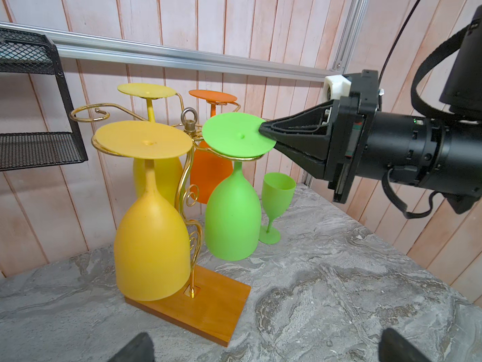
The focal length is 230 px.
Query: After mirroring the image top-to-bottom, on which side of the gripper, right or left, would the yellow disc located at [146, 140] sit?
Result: Left.
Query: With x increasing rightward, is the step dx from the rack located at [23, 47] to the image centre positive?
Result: Yes.
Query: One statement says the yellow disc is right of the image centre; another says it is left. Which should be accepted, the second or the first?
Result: The second.
